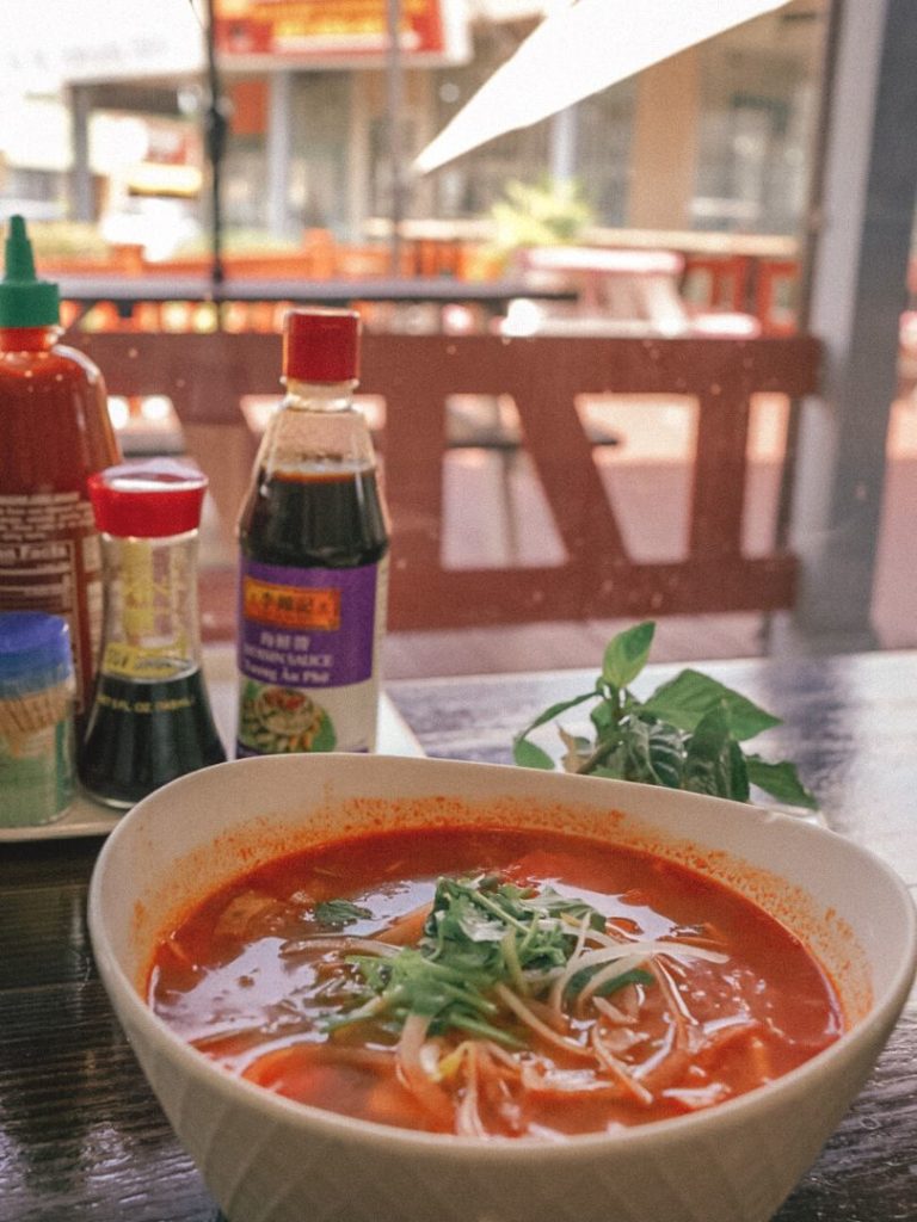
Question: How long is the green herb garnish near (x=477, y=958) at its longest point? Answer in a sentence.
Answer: The span of the green herb garnish near (x=477, y=958) along its longest direction is 3.2 inches.

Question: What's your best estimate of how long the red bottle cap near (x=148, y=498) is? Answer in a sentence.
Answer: The physical length of the red bottle cap near (x=148, y=498) comes to roughly 1.6 inches.

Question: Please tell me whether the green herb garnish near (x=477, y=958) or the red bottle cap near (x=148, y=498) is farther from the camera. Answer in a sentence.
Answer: Of the green herb garnish near (x=477, y=958) and the red bottle cap near (x=148, y=498), the one sitting further away is the red bottle cap.

